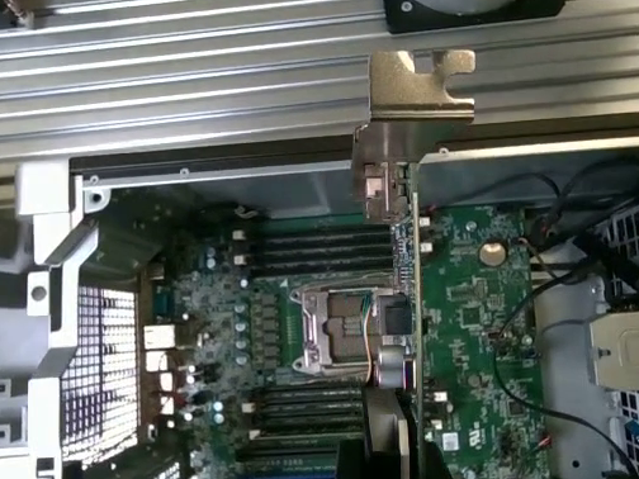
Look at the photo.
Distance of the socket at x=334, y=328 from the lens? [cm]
39.4 cm
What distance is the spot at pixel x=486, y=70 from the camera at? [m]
0.443 m
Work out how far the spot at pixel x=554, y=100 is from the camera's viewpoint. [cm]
43.0 cm
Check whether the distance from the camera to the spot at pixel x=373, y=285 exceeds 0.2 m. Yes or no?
yes
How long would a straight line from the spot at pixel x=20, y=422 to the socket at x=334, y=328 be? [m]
0.271 m
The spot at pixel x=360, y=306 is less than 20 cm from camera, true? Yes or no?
no
